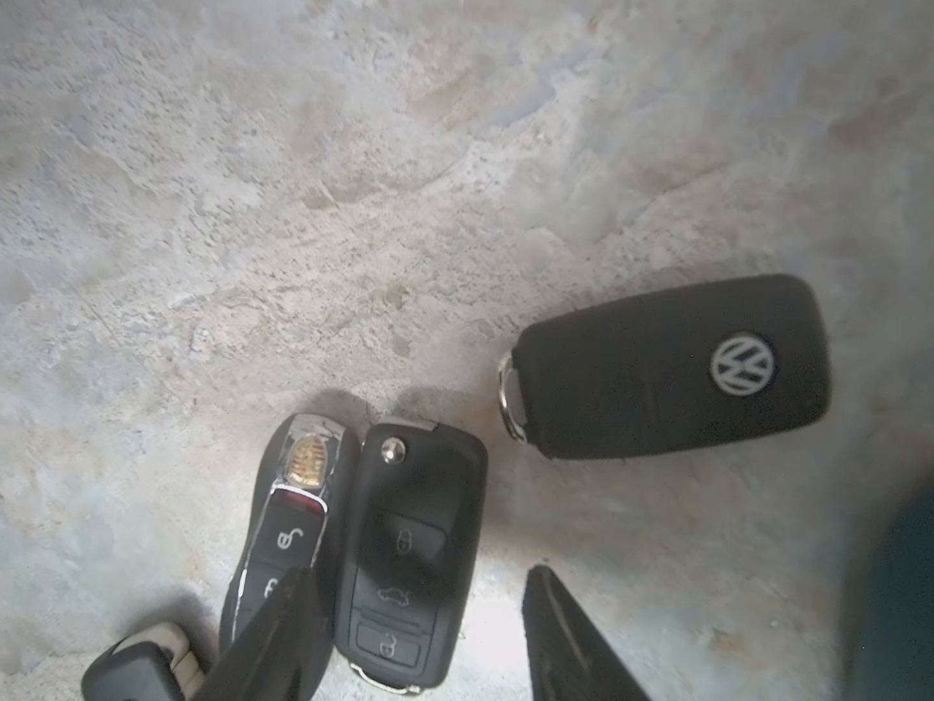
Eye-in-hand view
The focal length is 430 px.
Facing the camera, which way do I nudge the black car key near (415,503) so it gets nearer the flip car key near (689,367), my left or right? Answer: Left.
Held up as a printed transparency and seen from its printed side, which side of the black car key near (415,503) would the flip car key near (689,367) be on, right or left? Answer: Right.
